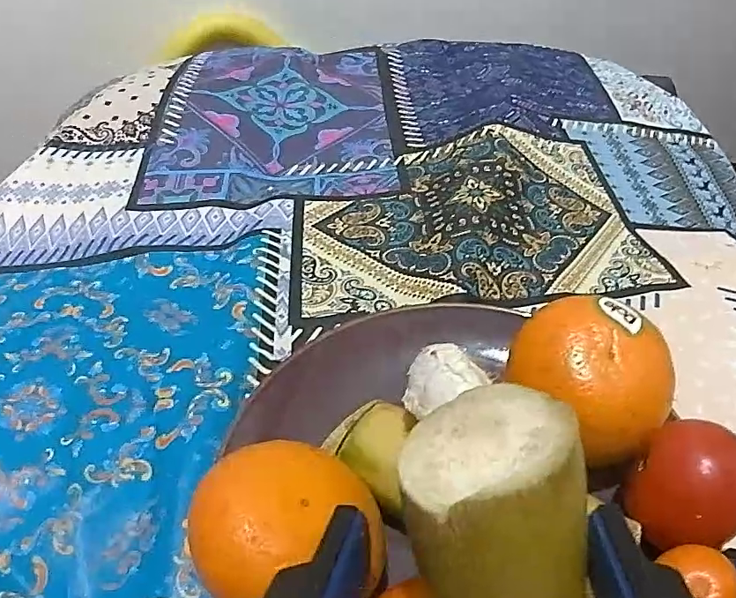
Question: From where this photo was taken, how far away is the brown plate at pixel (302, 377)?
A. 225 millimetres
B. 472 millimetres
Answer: A

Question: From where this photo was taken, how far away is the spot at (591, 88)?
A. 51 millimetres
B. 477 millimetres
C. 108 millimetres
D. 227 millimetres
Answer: B

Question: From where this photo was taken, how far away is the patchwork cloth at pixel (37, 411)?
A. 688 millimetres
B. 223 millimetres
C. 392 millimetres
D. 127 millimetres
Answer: B

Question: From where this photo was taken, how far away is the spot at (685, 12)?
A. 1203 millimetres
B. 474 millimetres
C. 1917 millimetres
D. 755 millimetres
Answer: A

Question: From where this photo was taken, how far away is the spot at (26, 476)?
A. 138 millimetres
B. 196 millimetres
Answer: B

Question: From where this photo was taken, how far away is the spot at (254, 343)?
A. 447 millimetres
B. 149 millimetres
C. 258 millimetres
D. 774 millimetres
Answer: C

